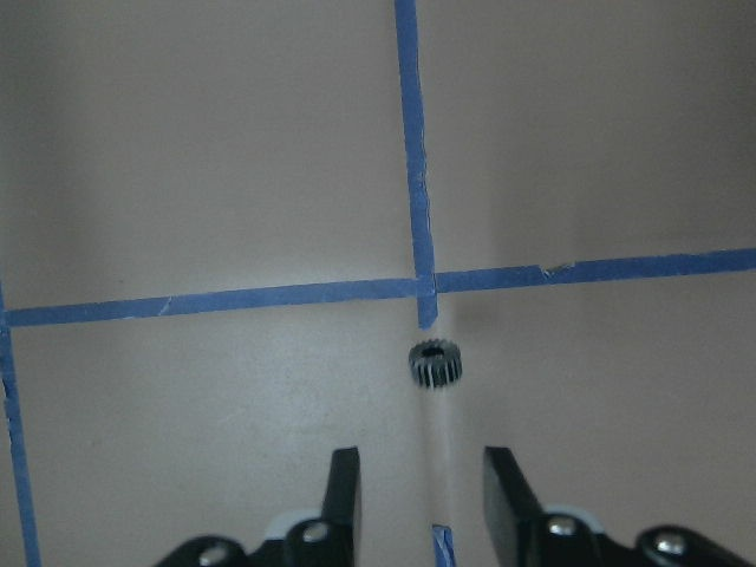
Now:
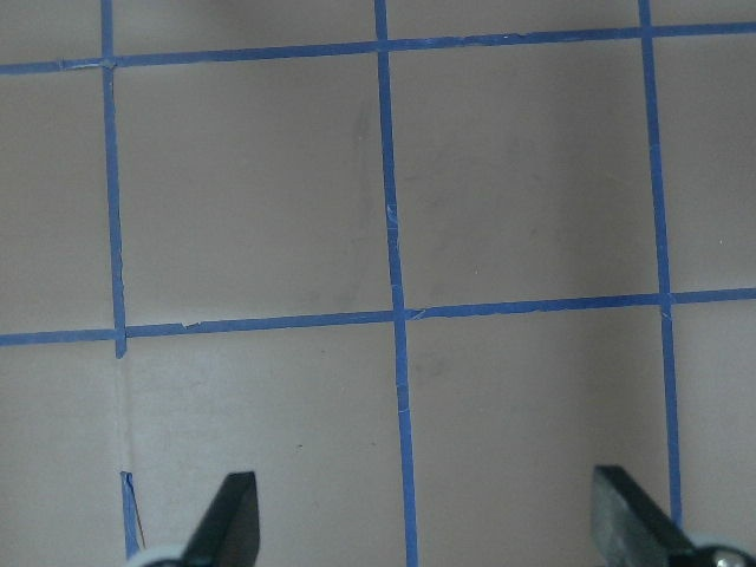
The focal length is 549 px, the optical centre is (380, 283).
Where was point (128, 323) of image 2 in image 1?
[438, 267]
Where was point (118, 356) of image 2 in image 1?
[424, 323]
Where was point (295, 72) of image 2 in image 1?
out of view
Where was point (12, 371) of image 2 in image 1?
[243, 351]
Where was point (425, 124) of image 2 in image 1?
out of view
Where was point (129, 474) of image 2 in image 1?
[444, 528]
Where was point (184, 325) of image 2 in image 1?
[542, 269]
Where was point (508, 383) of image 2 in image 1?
out of view
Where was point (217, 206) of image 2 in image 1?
[605, 38]
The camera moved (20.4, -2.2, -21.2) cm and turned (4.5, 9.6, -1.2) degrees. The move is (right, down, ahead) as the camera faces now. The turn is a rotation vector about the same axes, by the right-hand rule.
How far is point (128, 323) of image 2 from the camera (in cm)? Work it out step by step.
Same point in image 1: (438, 267)
Lens distortion: small
Corrected for the turn = (438, 267) rotated by (-4.5, -9.6, 1.2) degrees = (346, 310)
Parallax in x = 346 - 128 = 218 px
Pixels from centre = 346 - 380 = -34 px
Depth = (focal length × move right - pixels from centre × move ahead) / parallax = (549 × 20.4 - (-34) × (-21.2)) / 218 = (11199.6 - 720.8) / 218 = 10478.8 / 218 = 48.1 cm
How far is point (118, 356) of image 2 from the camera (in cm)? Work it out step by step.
Same point in image 1: (424, 323)
Lens distortion: small
Corrected for the turn = (424, 323) rotated by (-4.5, -9.6, 1.2) degrees = (330, 367)
Parallax in x = 330 - 118 = 212 px
Pixels from centre = 330 - 380 = -50 px
Depth = (focal length × move right - pixels from centre × move ahead) / parallax = (549 × 20.4 - (-50) × (-21.2)) / 212 = (11199.6 - 1060) / 212 = 10139.6 / 212 = 47.8 cm
